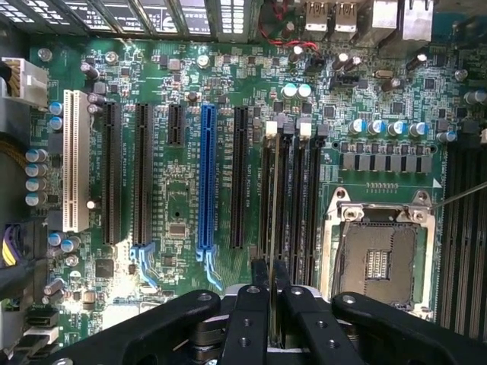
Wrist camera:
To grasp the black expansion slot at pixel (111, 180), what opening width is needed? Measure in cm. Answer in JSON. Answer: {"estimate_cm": 1.1}
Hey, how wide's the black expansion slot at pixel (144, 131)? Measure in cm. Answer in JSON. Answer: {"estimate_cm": 1.1}
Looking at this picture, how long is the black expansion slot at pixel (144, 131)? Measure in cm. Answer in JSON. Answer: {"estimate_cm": 8.7}
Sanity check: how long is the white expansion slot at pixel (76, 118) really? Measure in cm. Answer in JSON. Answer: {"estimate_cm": 8.4}
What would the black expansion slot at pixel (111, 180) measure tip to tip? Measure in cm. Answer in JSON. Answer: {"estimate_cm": 8.7}
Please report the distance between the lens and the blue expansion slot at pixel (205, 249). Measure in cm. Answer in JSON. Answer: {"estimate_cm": 18.7}
